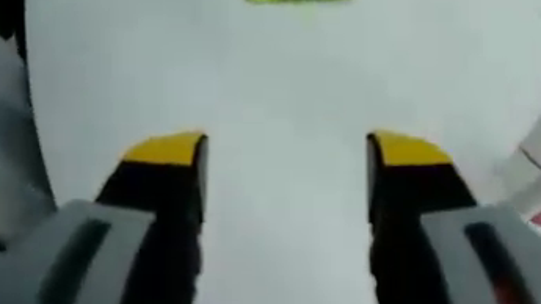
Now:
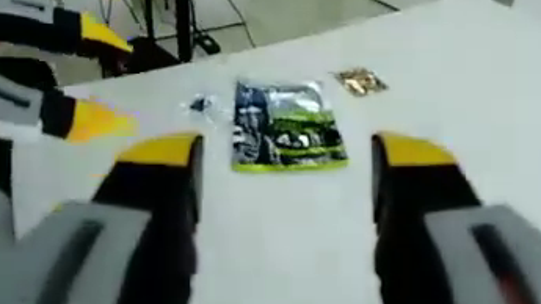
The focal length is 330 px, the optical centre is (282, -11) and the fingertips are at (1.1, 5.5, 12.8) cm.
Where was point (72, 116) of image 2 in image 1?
out of view
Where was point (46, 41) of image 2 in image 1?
out of view
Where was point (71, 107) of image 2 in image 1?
out of view
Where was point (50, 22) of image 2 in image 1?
out of view
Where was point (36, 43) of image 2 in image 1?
out of view
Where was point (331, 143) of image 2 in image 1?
out of view
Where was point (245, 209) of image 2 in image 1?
[261, 31]
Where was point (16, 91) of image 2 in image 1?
out of view
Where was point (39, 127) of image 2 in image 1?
out of view
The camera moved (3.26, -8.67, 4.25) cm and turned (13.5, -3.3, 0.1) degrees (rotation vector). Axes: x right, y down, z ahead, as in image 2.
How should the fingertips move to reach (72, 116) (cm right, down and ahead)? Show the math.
Same point in image 1: out of view, so can't triangulate
Estimated depth ≈ 15.6 cm
Right of the camera ≈ -12.5 cm
Down from the camera ≈ 7.6 cm
From the fingertips = (right, down, depth) − fingertips = (-12.5, 7.6, 15.6) − (1.1, 5.5, 12.8) = (-13.6, 2.1, 2.8) cm
Would closing now pinch that exact spot? no
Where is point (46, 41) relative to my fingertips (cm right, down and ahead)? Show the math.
Same point in image 1: out of view, so can't triangulate
Estimated depth ≈ 18.1 cm
Right of the camera ≈ -16.2 cm
Down from the camera ≈ 3.5 cm
From the fingertips = (right, down, depth) − fingertips = (-16.2, 3.5, 18.1) − (1.1, 5.5, 12.8) = (-17.3, -2.0, 5.3) cm
Would closing now pinch that exact spot? no
